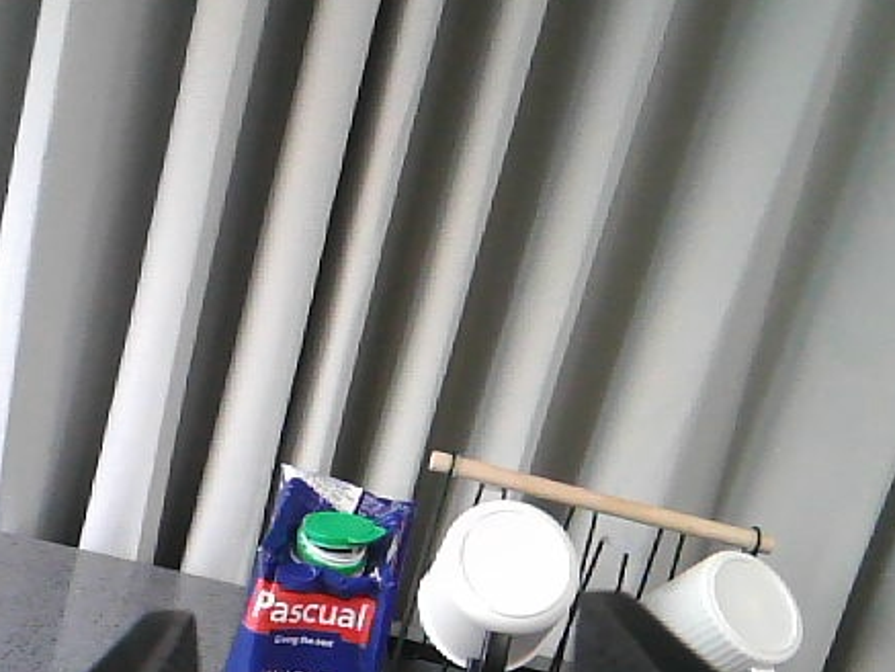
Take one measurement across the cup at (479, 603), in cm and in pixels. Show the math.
Physical size ≈ 11.4 cm
Edges: (437, 648), (556, 523)
Size in the image = √((556 - 437)² + (648 - 523)²) = 173 px
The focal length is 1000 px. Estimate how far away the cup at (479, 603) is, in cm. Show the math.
Depth = focal length × physical size / size in the image = 1000 × 11.4 / 173 = 65.9 cm
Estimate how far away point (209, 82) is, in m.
0.749
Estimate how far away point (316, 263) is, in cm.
78.9
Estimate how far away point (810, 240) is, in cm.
84.0
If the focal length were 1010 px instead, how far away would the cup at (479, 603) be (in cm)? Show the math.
Depth = focal length × physical size / size in the image = 1010 × 11.4 / 173 = 66.6 cm
